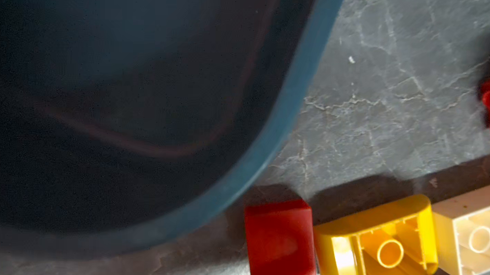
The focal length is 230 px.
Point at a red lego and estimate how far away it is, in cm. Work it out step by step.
Pixel: (279, 224)
Edges: (248, 254), (313, 246)
Size in pixels = sqrt((313 - 248)^2 + (254 - 246)^2) = 65 px
True size ≈ 3.2 cm
Distance from the camera = focal length * true size / size in pixels = 230 * 3.2 / 65 = 11.3 cm
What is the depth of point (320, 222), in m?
0.127
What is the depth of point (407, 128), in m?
0.126
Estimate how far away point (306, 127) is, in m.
0.119
